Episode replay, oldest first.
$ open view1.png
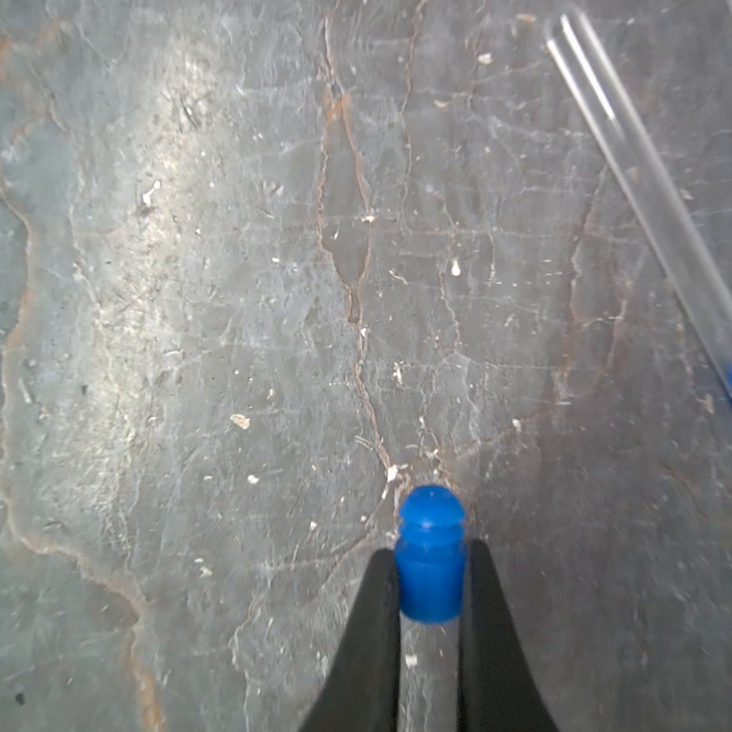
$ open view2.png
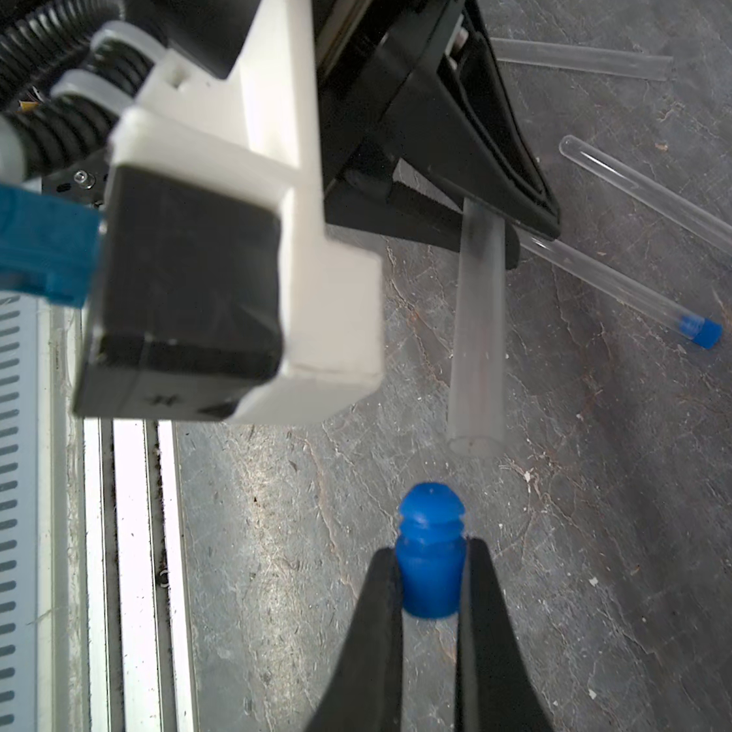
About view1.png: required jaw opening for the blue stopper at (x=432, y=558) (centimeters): 1.5
